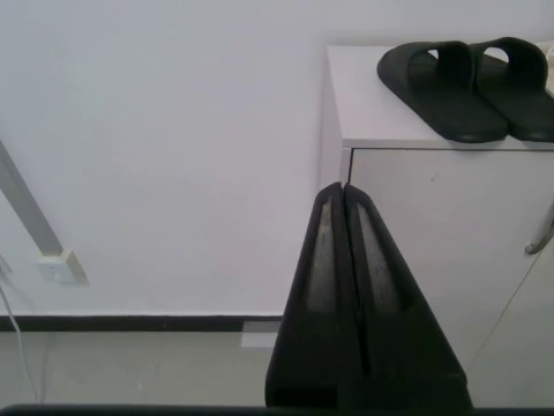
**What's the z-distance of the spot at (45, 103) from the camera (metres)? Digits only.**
0.555

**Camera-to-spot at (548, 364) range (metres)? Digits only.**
0.532

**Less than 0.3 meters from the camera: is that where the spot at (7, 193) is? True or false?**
false

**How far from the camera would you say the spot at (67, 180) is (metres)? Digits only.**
0.642

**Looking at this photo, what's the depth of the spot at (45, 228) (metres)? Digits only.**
0.706

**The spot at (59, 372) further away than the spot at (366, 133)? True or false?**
true

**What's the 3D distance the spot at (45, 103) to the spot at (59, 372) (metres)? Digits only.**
0.607

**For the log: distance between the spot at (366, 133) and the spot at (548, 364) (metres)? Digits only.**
0.521

